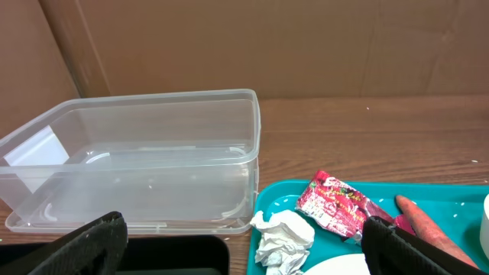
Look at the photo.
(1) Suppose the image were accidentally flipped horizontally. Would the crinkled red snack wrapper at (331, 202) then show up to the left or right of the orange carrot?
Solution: Right.
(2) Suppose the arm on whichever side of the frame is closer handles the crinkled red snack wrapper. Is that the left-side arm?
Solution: No.
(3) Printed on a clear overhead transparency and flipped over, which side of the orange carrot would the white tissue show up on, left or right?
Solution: Right.
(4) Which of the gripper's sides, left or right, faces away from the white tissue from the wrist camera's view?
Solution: Left.
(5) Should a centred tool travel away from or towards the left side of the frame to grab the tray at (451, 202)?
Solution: Away from.
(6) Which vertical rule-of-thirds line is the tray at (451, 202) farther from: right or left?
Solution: Left.
